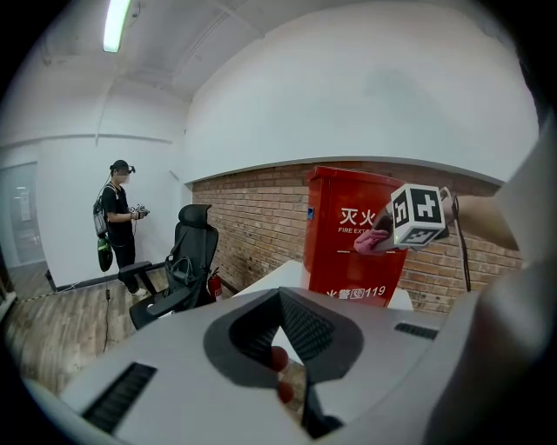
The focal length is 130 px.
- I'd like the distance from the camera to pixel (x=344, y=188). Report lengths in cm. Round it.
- 31 centimeters
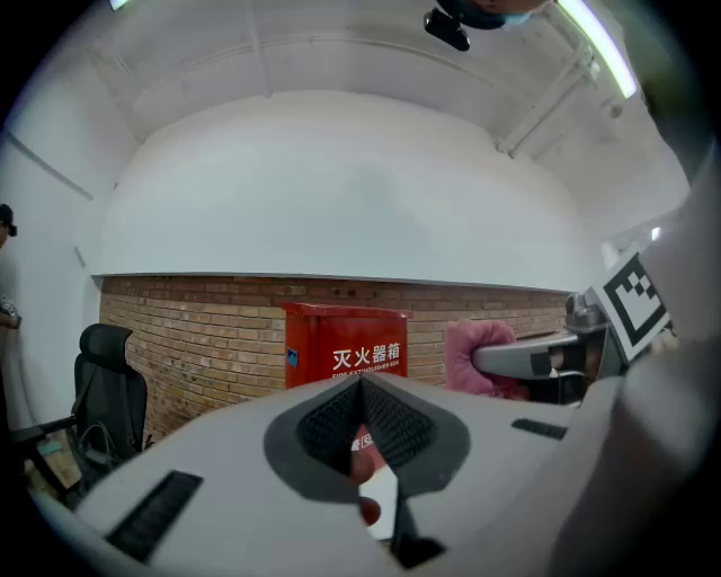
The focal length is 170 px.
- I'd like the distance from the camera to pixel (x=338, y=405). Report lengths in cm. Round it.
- 8 centimeters
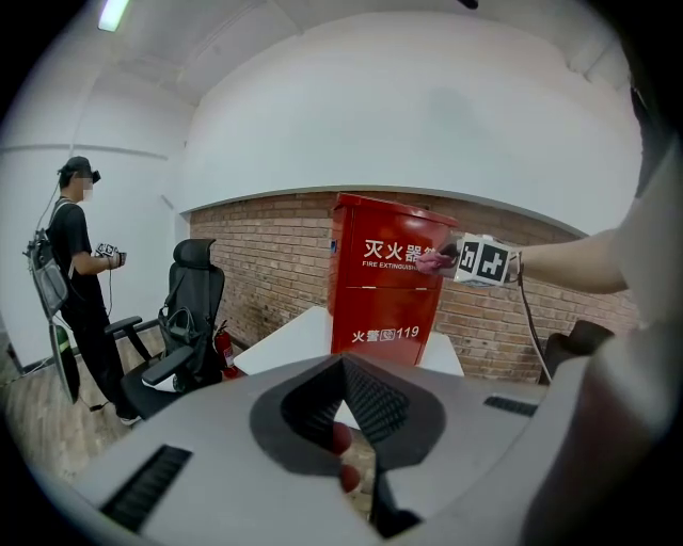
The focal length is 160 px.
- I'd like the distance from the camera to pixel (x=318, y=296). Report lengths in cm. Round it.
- 102 centimeters
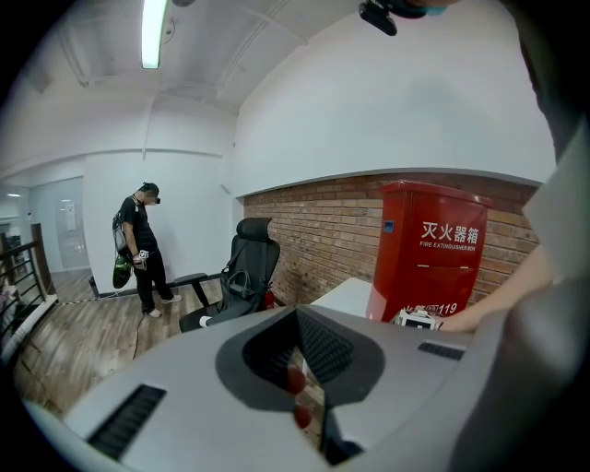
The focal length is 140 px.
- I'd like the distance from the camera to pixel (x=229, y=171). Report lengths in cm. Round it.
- 223 centimeters
